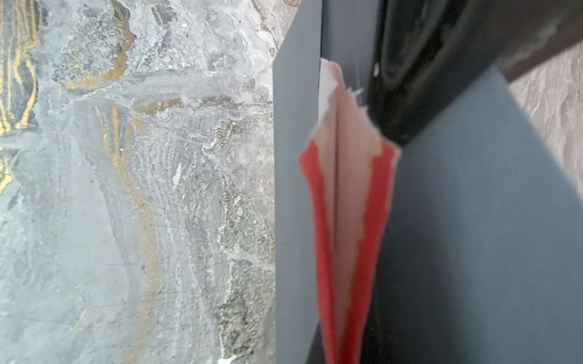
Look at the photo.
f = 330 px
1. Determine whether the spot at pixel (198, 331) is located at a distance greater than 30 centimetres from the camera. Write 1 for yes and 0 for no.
0
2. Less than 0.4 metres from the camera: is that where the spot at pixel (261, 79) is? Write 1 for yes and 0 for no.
1
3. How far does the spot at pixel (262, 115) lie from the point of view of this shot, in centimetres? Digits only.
22.5
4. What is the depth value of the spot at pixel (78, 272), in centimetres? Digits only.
19.2
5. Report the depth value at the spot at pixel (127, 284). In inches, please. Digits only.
7.9
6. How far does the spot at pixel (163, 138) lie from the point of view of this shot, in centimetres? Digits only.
20.4
